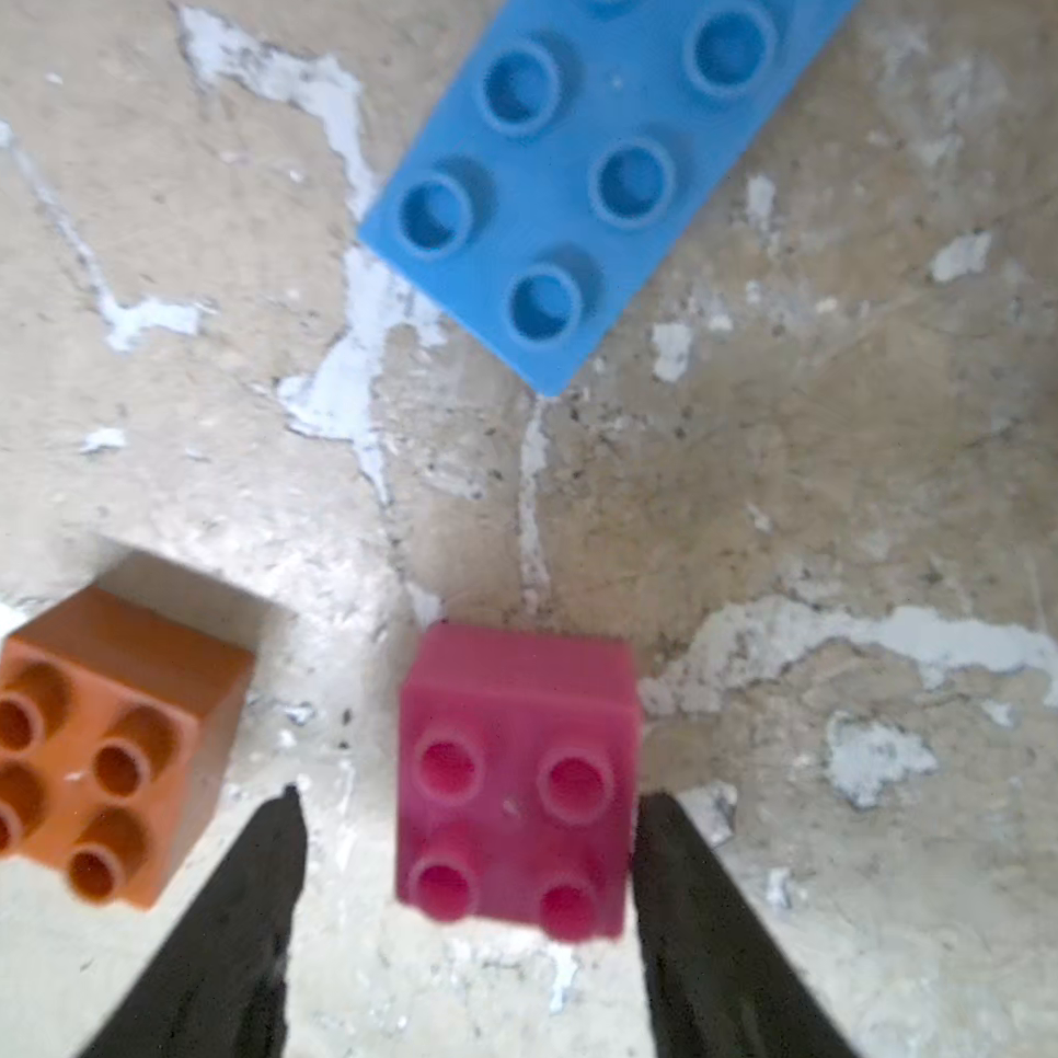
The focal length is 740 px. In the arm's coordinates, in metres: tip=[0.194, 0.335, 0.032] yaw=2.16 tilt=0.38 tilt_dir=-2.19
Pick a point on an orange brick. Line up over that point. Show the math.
Orange brick: at (107, 744)
Where the gripper would land: (465, 839)
Error right in the image ≈ -0.050 m
Error up in the image ≈ 0.007 m
Image right, in the arm's axes = (cos(yaw), sin(yaw)) = (cos(2.16), sin(2.16)) = (-0.556, 0.831)
Image up, in the arm's axes = (-sin(yaw), cos(yaw)) = (-0.831, -0.556)
Move = error right * image right + error up * image up = -0.050 * (-0.556, 0.831) + 0.007 * (-0.831, -0.556) = (0.022, -0.045) m
Goal = tip + move = (0.194, 0.335) + (0.022, -0.045) = (0.216, 0.290) m
Length of the move = sqrt(0.022^2 + (-0.045)^2) = 0.050 m
Lined up to begin with (within 0.02 m)? 0.050 >= 0.02, so no
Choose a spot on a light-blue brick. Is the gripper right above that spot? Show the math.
Light-blue brick: at (631, 73)
Where the gripper would land: (465, 839)
Error right in the image ≈ 0.019 m
Error up in the image ≈ 0.088 m
Image right, in the arm's axes = (cos(yaw), sin(yaw)) = (cos(2.16), sin(2.16)) = (-0.556, 0.831)
Image up, in the arm's axes = (-sin(yaw), cos(yaw)) = (-0.831, -0.556)
Move = error right * image right + error up * image up = 0.019 * (-0.556, 0.831) + 0.088 * (-0.831, -0.556) = (-0.084, -0.033) m
Goal = tip + move = (0.194, 0.335) + (-0.084, -0.033) = (0.110, 0.302) m
Length of the move = sqrt((-0.084)^2 + (-0.033)^2) = 0.090 m
Lined up (within 0.02 m)? 0.090 >= 0.02, so no
